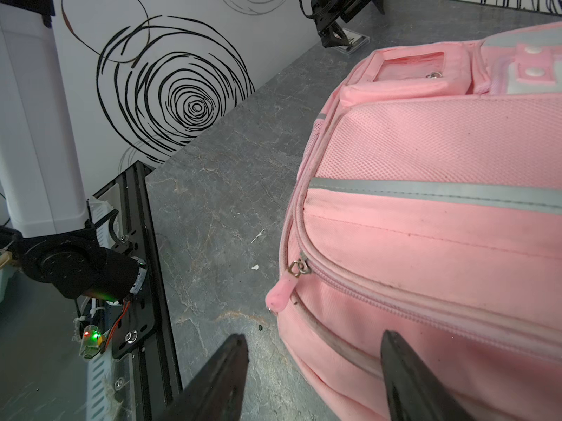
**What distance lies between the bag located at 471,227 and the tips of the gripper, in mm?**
From the fingertips, the distance to the bag located at 471,227 comes to 90 mm.

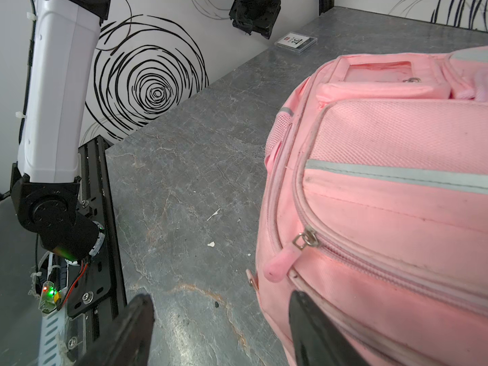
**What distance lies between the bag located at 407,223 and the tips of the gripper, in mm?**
From the fingertips, the distance to the bag located at 407,223 comes to 112 mm.

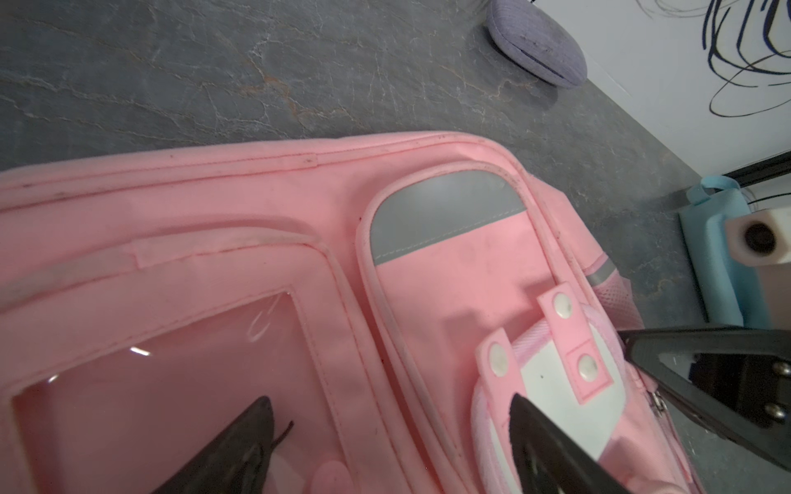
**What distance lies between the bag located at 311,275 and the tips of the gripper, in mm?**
From the fingertips, the distance to the bag located at 311,275 comes to 54 mm.

